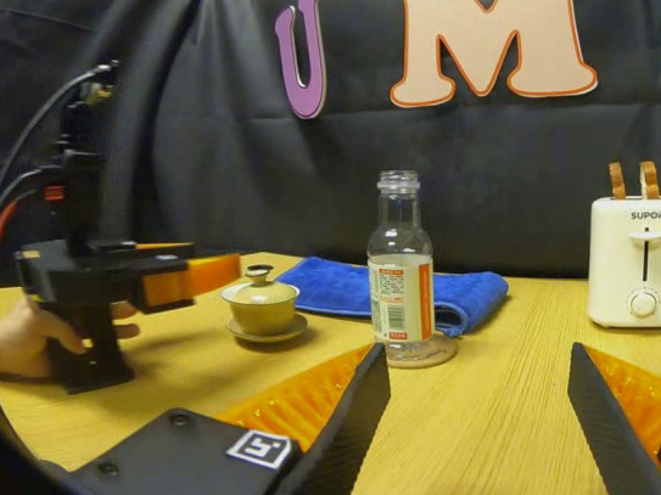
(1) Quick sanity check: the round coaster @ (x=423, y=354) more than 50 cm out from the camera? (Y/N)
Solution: N.
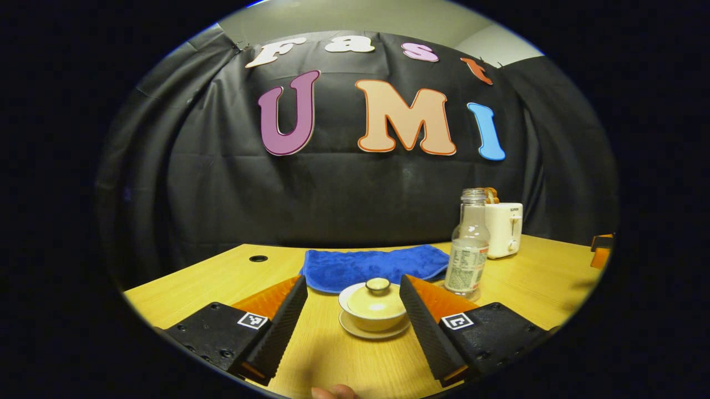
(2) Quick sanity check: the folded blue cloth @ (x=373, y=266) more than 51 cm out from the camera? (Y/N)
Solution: N.
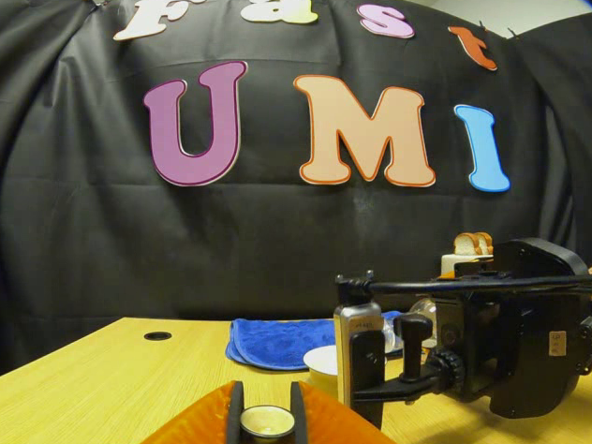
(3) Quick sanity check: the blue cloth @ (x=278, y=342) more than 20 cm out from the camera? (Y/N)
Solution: Y.
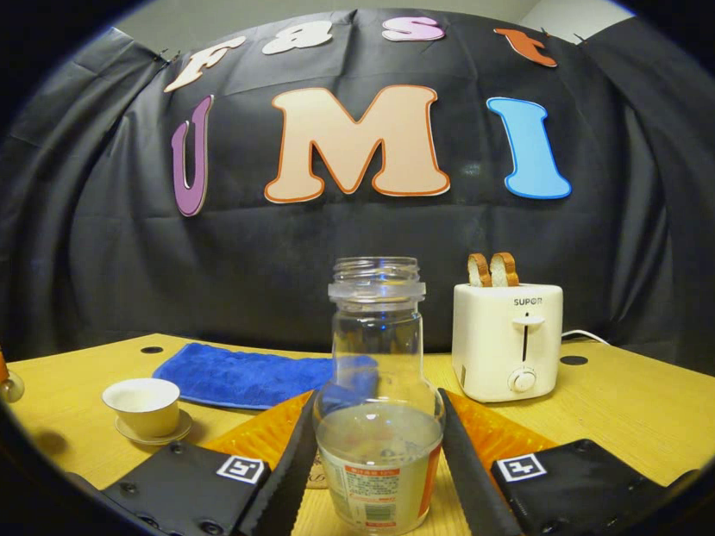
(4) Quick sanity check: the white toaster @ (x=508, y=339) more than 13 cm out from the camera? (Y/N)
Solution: Y.
